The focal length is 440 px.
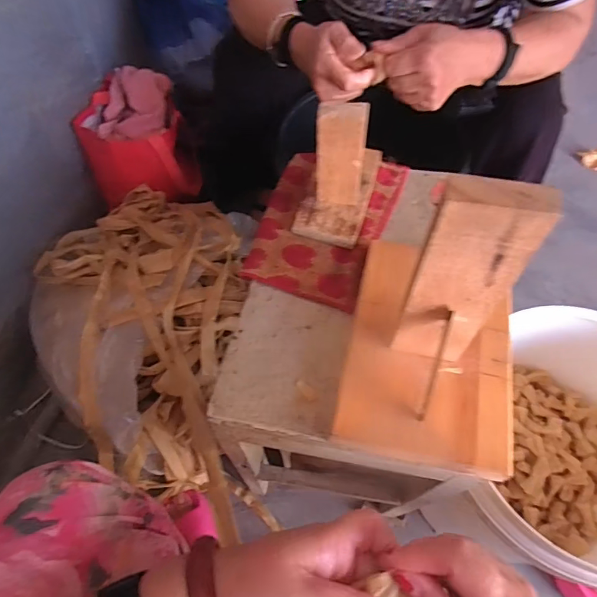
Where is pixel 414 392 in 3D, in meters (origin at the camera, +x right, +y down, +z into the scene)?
(0.097, 0.078, 0.372)

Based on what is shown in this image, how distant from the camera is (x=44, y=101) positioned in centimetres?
72.9

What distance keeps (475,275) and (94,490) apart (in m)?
0.319

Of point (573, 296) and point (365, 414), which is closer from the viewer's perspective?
point (365, 414)

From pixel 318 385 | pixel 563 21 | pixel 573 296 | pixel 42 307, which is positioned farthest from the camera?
pixel 573 296

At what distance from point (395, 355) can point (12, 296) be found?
707 millimetres

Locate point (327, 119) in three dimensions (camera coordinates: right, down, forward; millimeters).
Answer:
(26, -162, 399)

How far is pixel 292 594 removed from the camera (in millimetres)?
253

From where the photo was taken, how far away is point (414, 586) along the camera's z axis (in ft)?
0.867

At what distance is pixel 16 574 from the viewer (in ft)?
0.949

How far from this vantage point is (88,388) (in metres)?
0.583

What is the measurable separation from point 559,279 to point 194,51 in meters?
0.942

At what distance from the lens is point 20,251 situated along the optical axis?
763 millimetres

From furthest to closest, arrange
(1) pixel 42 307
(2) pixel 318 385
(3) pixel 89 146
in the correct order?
(3) pixel 89 146 → (1) pixel 42 307 → (2) pixel 318 385

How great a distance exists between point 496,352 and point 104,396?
47.8 centimetres

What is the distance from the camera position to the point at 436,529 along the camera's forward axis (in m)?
0.728

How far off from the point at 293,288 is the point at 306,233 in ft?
0.221

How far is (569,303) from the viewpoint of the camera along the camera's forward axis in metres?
0.929

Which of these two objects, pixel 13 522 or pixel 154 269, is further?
pixel 154 269

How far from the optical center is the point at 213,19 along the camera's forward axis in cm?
94.5

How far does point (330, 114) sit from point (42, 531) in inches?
15.66

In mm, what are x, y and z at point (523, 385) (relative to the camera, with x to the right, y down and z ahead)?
(330, 128, 658)

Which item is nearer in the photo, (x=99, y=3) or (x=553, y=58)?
(x=553, y=58)
